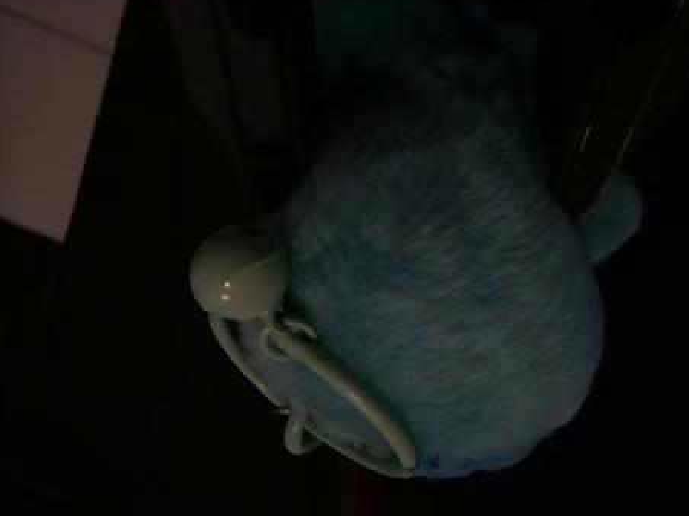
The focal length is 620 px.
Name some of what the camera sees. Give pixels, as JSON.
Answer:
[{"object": "dim fuzzy blue ball", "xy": [443, 316]}]

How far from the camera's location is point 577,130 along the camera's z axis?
0.254 ft

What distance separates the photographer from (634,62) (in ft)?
0.227

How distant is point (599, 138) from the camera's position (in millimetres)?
77

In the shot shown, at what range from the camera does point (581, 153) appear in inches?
3.11
